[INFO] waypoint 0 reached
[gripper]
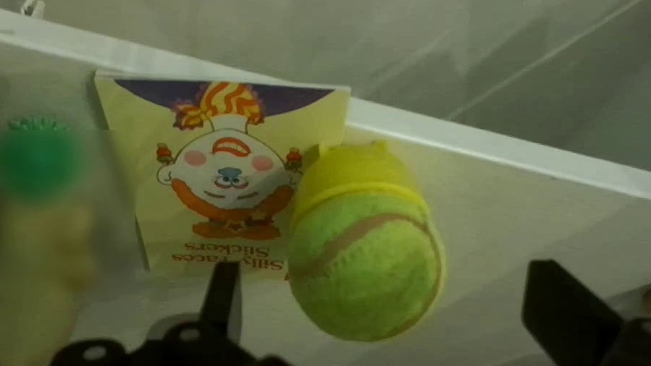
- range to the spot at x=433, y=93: 57.4 cm
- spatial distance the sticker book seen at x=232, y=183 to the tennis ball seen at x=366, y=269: 9.4 cm
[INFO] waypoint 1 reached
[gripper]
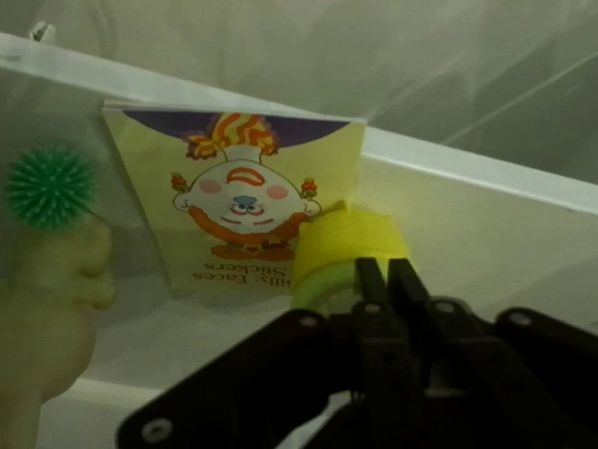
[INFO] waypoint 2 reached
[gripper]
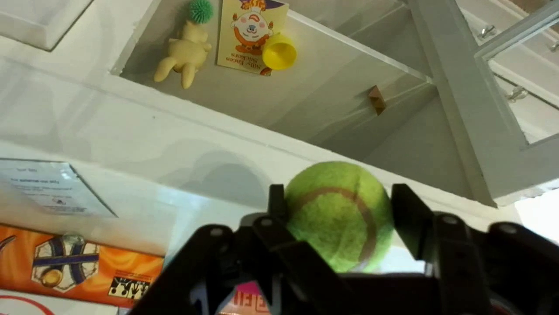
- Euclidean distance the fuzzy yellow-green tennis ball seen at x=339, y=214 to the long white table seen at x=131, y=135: 16.1 cm
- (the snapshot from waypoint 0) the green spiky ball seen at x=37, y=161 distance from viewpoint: 21.6 cm
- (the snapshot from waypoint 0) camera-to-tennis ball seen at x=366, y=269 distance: 19.0 cm
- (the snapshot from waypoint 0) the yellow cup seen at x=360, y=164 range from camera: 22.0 cm
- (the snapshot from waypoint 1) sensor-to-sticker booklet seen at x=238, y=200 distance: 22.0 cm
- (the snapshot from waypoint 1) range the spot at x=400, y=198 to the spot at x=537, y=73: 35.3 cm
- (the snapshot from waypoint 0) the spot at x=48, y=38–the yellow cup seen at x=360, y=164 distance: 13.5 cm
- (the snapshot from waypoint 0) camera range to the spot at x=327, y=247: 19.8 cm
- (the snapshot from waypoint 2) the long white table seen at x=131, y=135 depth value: 22.7 cm
